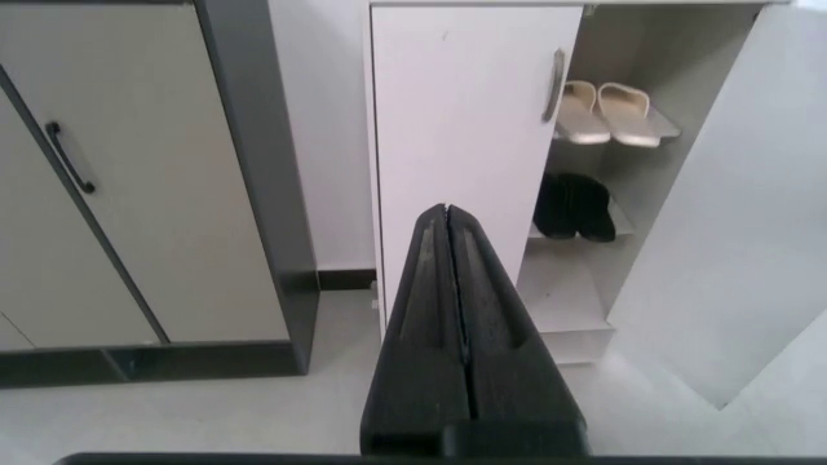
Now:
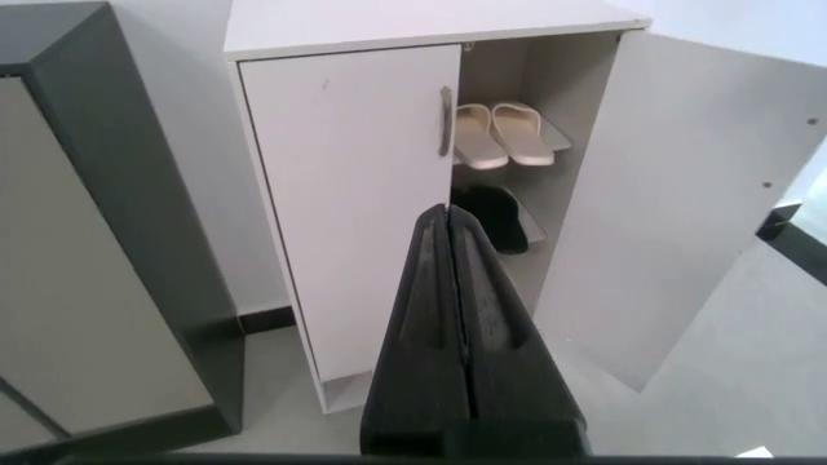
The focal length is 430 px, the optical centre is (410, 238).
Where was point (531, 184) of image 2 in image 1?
[626, 174]
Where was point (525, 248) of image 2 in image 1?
[612, 239]
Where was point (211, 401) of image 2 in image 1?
[288, 337]
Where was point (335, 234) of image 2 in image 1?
[428, 189]
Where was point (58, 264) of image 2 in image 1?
[189, 180]
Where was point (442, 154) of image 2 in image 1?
[545, 119]
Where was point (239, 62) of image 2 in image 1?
[372, 6]
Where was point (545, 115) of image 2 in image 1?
[654, 101]
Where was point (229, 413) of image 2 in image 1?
[300, 353]
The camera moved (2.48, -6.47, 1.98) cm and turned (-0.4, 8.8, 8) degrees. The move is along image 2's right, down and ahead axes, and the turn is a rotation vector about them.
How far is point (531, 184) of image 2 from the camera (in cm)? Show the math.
Match in image 1: (626, 174)
Lens distortion: small
With the camera's turn undone = (626, 174) rotated by (0.4, -8.8, -8) degrees = (539, 152)
Shift in y = 152 - 184 = -32 px
Pixels from centre = 152 - 238 = -86 px
Depth = (focal length * move down - pixels from centre * move ahead) / shift = (430 * (-6.47) - (-86) * 1.98) / (-32) = (-2782.1 - (-170.28)) / (-32) = -2611.82 / (-32) = 81.6 cm
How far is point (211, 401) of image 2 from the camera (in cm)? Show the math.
Match in image 1: (288, 337)
Lens distortion: small
With the camera's turn undone = (288, 337) rotated by (0.4, -8.8, -8) degrees = (229, 361)
Shift in y = 361 - 401 = -40 px
Pixels from centre = 361 - 238 = 123 px
Depth = (focal length * move down - pixels from centre * move ahead) / shift = (430 * (-6.47) - 123 * 1.98) / (-40) = (-2782.1 - 243.54) / (-40) = -3025.64 / (-40) = 75.6 cm
